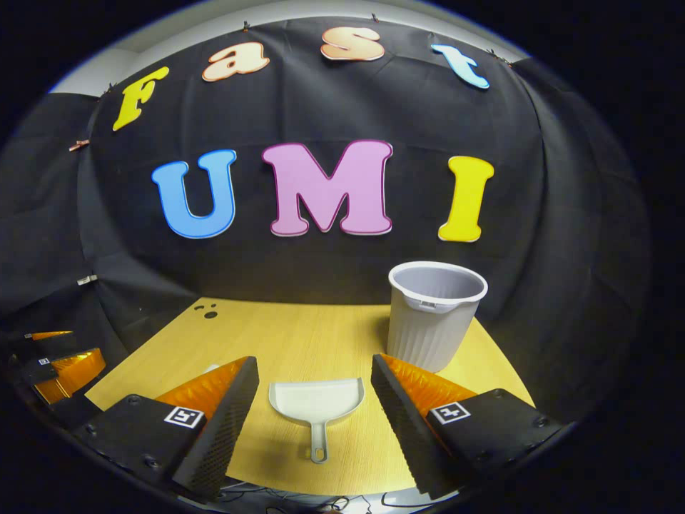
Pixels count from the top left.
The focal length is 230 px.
distance from camera to the pale grey dustpan seen at column 317, row 400:
0.374m
the desktop seen at column 296, row 335 depth from viewpoint:
0.608m
depth of point column 464, row 156:
0.492m
point column 445, row 218 camera range:
0.579m
range the pale grey dustpan seen at column 317, row 400 to the desktop seen at column 296, row 335:
0.259m
nearest to cam (point column 374, row 400|point column 334, row 137):
point column 374, row 400
point column 230, row 109 depth (from camera):
0.430m
